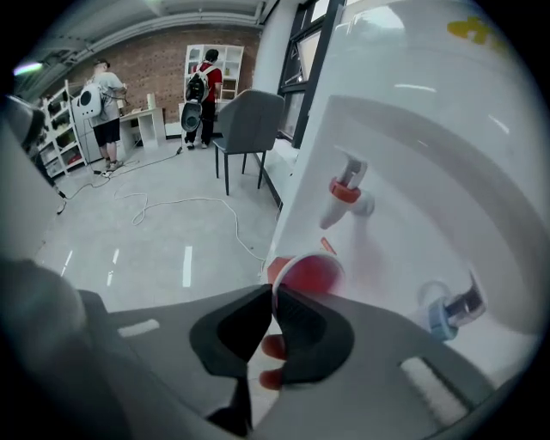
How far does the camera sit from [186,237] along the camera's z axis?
75.7cm

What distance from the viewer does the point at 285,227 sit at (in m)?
0.220

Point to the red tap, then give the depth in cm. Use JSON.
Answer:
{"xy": [345, 192], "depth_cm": 8.5}

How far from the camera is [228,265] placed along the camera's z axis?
701 millimetres

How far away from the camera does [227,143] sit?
0.748m

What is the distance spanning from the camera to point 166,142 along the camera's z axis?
200.1 cm

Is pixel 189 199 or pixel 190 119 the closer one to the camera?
pixel 189 199

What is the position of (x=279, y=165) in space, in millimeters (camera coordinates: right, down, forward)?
(41, -464, 1039)

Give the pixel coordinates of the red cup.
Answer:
[308,276]

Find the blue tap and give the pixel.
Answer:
[447, 317]

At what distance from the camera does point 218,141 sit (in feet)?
3.093

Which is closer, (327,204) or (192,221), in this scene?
(327,204)

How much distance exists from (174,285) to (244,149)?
955mm

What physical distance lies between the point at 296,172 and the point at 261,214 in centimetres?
87.9

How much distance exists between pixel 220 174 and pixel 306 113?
109.8 centimetres

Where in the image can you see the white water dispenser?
(412, 130)

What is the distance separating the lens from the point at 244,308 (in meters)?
0.070

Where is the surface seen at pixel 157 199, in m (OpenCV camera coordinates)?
(-1.035, -0.187, 0.916)

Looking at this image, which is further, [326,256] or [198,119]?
[198,119]

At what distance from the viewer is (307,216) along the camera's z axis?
0.594ft

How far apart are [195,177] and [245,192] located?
0.612 meters
